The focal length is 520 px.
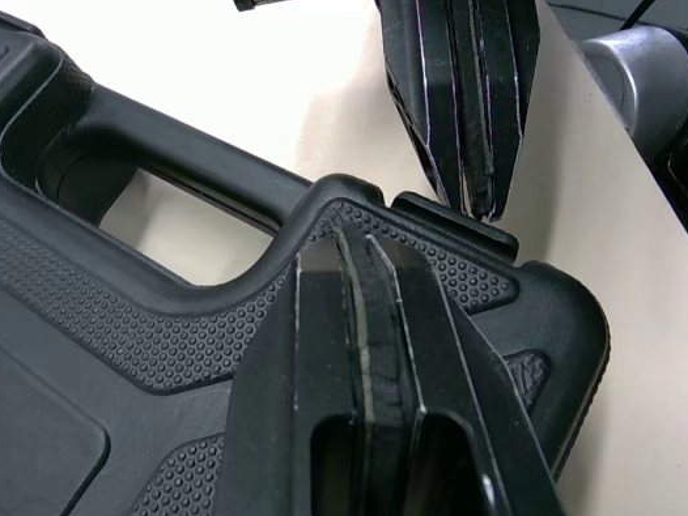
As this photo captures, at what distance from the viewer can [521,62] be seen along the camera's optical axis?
117mm

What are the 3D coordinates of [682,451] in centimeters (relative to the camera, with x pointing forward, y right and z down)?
(12.1, 8.1, 4.7)

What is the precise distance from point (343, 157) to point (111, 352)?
0.348ft

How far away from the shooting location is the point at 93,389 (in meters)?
0.10

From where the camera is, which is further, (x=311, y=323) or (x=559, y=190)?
(x=559, y=190)

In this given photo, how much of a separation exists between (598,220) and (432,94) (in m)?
0.07

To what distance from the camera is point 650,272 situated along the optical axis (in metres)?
0.14

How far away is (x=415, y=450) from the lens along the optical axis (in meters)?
0.06

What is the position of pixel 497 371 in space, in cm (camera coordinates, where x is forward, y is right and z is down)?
(6.3, 1.9, 1.4)

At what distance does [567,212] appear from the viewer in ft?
0.51

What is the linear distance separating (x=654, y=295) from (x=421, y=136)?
0.264 feet

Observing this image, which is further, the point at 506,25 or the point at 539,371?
the point at 506,25

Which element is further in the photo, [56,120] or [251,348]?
[56,120]

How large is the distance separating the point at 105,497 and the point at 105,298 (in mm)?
39

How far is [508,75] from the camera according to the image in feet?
0.38

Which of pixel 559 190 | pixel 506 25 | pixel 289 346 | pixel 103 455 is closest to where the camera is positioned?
pixel 289 346

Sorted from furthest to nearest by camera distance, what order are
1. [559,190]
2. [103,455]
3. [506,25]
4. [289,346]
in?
[559,190] > [506,25] > [103,455] > [289,346]

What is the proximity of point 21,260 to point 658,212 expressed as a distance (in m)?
0.17

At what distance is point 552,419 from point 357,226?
52mm

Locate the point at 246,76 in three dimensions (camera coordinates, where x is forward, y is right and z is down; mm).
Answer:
(210, -40, -74)

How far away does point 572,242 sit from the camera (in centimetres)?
14.9

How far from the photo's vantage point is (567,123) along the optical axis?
17.4 cm

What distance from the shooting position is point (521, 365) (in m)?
0.09
